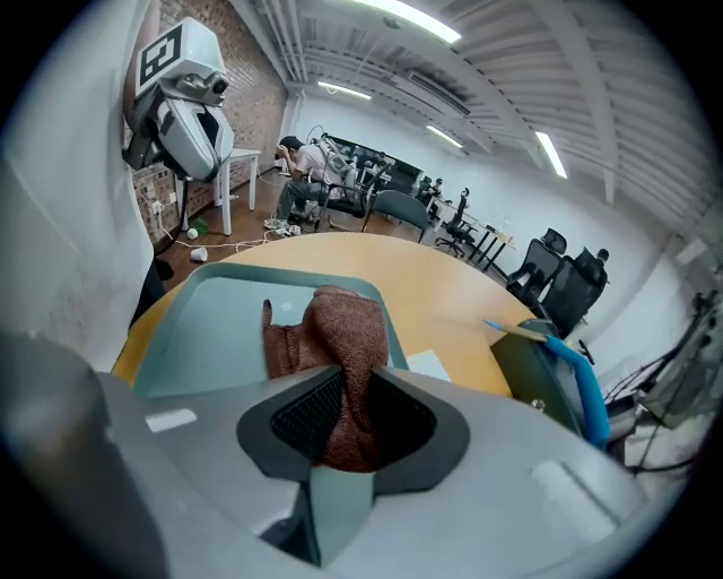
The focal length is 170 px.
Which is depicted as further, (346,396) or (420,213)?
(420,213)

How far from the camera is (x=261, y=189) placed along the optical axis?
2546 millimetres

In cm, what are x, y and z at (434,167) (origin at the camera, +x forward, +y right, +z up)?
(402.8, 213.7, 330.4)

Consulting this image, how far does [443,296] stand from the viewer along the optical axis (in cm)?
30.8

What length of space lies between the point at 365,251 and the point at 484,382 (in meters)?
0.301

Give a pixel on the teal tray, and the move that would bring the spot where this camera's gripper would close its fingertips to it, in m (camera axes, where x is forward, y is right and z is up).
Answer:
(214,318), offset (0.035, -0.140, 0.019)

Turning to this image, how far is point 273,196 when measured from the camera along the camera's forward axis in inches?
95.99

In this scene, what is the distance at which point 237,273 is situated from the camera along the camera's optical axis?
18.8 centimetres

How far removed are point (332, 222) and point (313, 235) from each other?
2.202 metres

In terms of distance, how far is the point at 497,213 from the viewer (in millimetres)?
2975

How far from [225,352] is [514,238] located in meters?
4.310

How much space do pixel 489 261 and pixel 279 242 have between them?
401.3cm

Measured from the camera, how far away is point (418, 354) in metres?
0.193

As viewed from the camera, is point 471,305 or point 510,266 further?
point 510,266

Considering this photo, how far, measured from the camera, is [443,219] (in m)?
3.823

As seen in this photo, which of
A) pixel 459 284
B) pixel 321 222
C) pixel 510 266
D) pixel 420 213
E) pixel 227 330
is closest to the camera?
pixel 227 330

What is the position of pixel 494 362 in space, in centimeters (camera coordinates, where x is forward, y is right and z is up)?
(21.5, 21.5, -12.3)

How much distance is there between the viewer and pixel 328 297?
5.32 inches
